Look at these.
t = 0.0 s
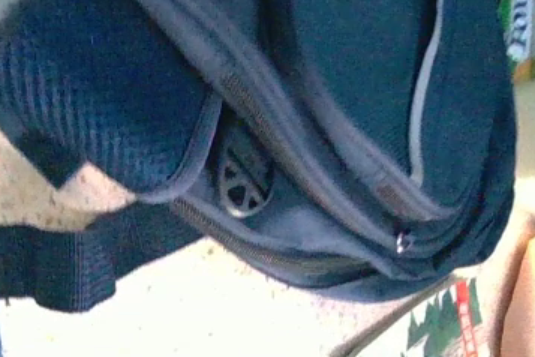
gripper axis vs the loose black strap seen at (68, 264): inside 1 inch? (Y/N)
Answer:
N
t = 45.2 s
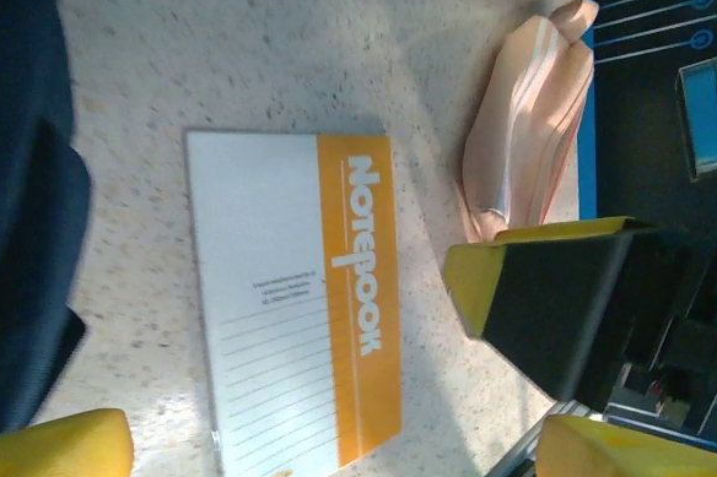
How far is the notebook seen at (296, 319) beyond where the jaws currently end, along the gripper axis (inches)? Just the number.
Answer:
6.0
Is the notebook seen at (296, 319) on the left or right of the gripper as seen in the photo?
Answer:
left
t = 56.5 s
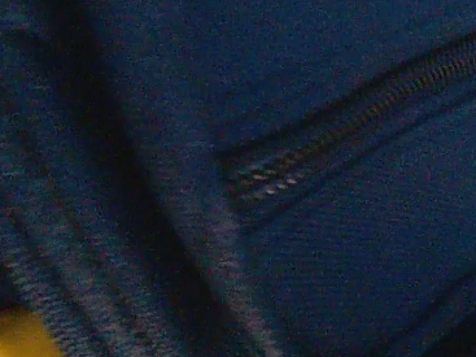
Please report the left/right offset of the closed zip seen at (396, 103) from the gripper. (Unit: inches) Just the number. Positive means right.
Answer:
0.7
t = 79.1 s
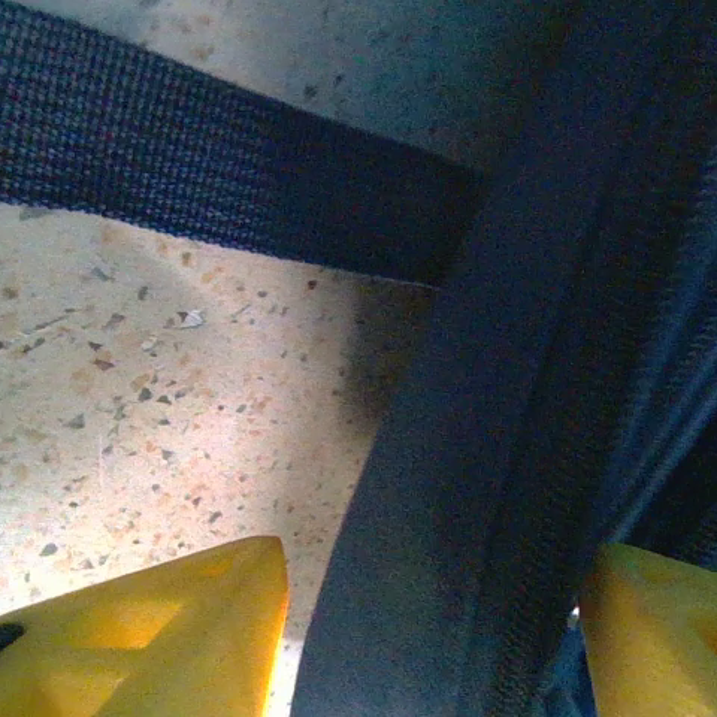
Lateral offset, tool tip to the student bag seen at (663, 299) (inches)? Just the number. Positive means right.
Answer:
1.1
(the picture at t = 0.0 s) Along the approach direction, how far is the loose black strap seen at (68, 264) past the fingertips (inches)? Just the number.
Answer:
2.6
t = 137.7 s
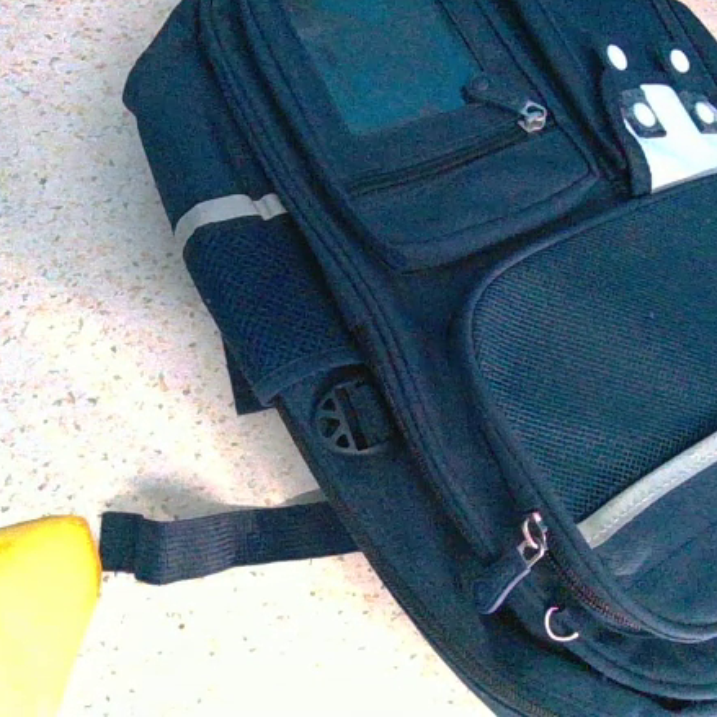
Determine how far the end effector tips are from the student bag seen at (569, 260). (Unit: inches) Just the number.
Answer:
7.6
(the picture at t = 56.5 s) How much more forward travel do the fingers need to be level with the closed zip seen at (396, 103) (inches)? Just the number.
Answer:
1.0
